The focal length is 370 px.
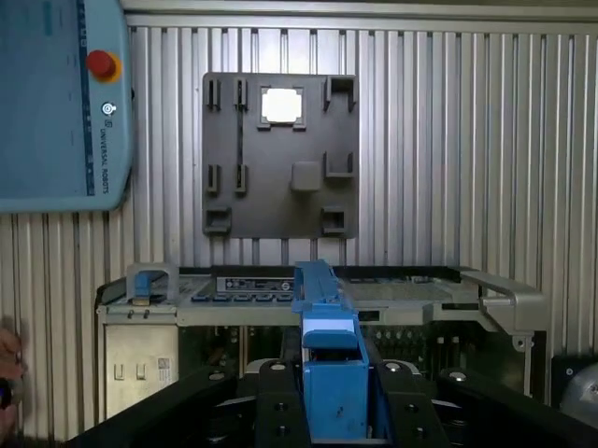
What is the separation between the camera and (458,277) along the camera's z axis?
451mm

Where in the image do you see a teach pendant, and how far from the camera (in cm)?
(55, 93), 44.8 cm

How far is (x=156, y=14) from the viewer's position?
1.590ft

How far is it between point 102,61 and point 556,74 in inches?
23.47

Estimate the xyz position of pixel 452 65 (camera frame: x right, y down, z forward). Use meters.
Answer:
(0.210, -0.222, 0.498)

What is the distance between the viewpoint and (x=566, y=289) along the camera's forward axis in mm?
516

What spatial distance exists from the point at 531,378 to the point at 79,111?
22.65 inches

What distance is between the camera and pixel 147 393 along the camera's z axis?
0.332 m

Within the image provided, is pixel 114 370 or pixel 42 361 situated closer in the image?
pixel 114 370

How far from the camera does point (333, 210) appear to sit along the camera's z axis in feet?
1.510

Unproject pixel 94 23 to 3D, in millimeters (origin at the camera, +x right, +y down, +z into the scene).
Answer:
(-245, -246, 436)

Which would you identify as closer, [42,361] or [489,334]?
[489,334]

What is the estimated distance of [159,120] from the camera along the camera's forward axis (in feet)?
1.584

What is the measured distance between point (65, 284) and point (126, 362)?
0.771 feet

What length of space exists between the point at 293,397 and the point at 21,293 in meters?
0.557

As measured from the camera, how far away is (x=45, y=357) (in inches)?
19.72

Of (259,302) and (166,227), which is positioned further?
(166,227)

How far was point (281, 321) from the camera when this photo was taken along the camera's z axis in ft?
1.083
